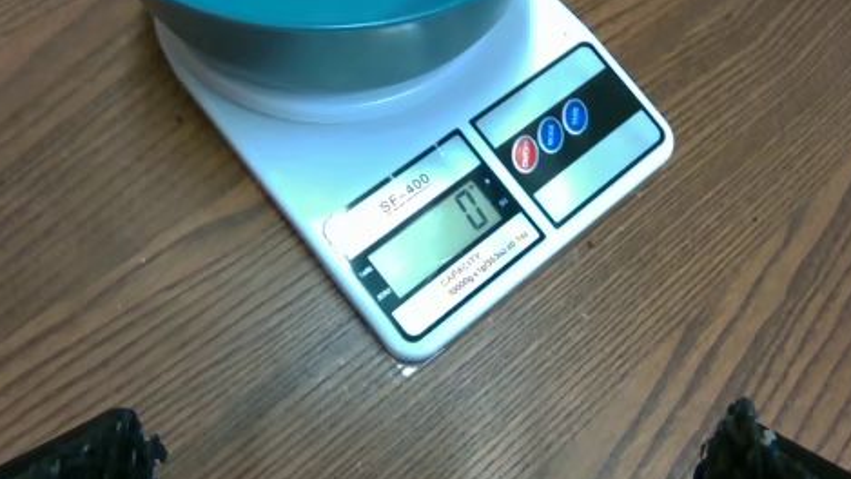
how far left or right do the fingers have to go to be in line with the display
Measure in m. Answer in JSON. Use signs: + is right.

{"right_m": 0.009}

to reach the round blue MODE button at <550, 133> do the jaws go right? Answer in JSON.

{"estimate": true}

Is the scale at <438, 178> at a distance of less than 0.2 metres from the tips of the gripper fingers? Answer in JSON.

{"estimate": true}

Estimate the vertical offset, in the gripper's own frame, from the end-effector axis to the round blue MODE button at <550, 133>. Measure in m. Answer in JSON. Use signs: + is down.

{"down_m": -0.003}

